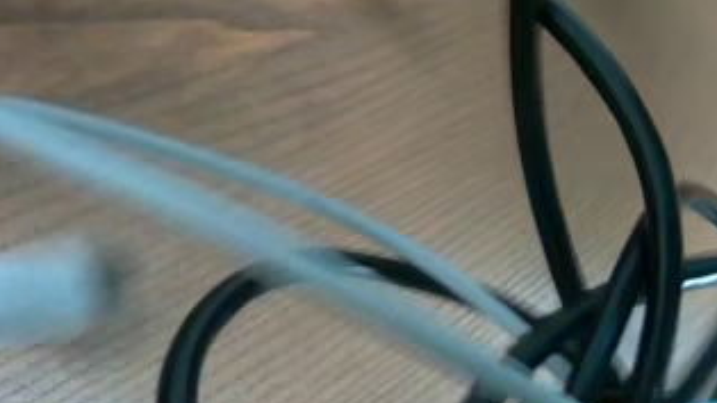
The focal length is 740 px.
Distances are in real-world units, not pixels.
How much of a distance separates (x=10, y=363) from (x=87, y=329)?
0.019 m

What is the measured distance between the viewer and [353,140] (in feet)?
0.841

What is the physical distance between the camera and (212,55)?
0.722 feet

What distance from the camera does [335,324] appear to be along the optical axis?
9.88 inches

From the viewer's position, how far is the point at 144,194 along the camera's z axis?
207mm

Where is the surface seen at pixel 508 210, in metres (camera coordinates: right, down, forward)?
(0.066, 0.004, 0.319)

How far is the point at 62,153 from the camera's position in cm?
19.3

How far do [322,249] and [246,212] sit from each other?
0.030 meters

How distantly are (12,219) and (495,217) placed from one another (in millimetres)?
187

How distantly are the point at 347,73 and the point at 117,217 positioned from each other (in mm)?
91

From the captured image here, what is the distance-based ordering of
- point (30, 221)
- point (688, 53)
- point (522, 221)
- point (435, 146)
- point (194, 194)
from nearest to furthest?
point (30, 221)
point (194, 194)
point (435, 146)
point (522, 221)
point (688, 53)

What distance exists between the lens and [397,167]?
27.1cm

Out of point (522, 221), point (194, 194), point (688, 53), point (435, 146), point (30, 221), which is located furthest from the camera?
point (688, 53)

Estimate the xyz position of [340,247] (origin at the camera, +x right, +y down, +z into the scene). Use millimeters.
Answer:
(-5, 16, 253)

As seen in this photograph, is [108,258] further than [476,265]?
No

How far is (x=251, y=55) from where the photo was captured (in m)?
0.229

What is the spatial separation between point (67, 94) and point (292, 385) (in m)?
0.107

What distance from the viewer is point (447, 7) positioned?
28.7 cm

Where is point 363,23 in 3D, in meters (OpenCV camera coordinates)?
(0.003, -0.059, 0.258)

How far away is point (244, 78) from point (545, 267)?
0.579ft

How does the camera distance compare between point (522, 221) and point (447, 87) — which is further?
point (522, 221)

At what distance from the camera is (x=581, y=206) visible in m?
0.360
